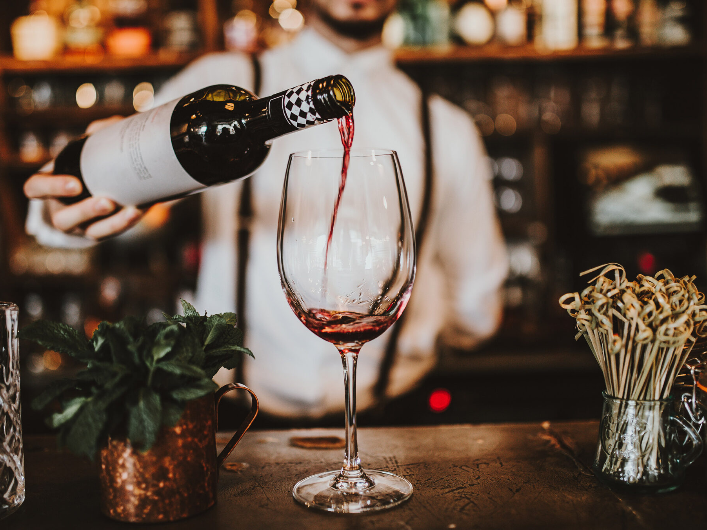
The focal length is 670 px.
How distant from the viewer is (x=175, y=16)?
2490 millimetres

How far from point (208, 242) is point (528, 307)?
1351 mm

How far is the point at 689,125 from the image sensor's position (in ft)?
8.29

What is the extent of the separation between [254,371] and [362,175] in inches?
38.6

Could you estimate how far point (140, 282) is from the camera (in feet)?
8.26

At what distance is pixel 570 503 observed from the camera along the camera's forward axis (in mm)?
607

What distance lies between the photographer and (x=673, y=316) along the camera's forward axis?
607 millimetres

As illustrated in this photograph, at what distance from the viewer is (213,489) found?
609 mm

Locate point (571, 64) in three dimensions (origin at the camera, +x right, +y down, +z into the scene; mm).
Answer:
(853, -782, 2633)

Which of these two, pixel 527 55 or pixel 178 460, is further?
pixel 527 55

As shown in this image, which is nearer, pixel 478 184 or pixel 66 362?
pixel 478 184

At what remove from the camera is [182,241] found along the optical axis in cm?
262

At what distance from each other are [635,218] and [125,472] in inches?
93.1

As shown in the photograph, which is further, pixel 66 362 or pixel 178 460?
pixel 66 362

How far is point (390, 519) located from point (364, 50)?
131cm

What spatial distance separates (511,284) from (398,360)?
1084 mm

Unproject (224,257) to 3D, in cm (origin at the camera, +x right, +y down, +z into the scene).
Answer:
(-30, -2, 158)

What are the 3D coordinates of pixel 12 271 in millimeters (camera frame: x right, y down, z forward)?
(-1273, 24, 2500)

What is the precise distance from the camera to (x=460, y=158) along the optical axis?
1664mm

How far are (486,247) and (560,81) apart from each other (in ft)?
4.08

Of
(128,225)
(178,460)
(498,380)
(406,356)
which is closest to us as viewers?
(178,460)

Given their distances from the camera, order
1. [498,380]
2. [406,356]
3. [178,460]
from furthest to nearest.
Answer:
[498,380]
[406,356]
[178,460]

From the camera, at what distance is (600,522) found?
566 millimetres
